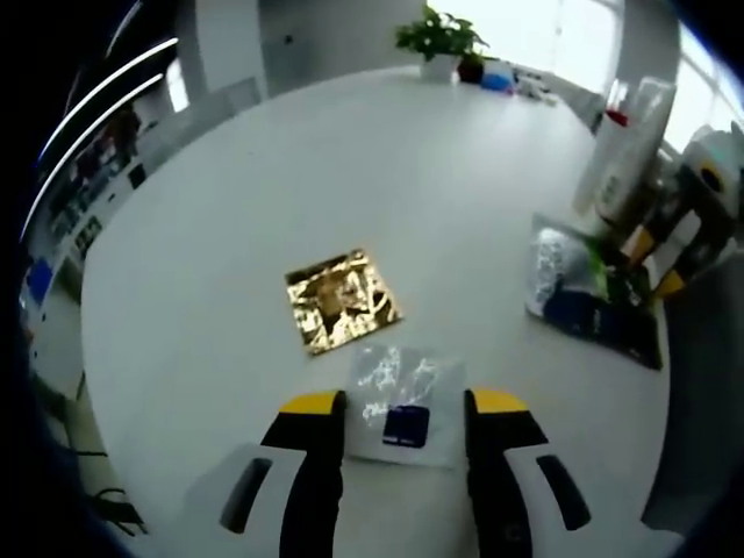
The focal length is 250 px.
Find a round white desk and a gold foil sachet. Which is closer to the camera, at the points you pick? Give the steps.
Round white desk: at (233, 233), depth ≈ 20.0 cm
Gold foil sachet: at (341, 300), depth ≈ 15.6 cm
Depths: 15.6 < 20.0
Closer to the camera: gold foil sachet
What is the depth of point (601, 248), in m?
0.176
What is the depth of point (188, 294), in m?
0.161
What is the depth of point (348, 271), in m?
0.169
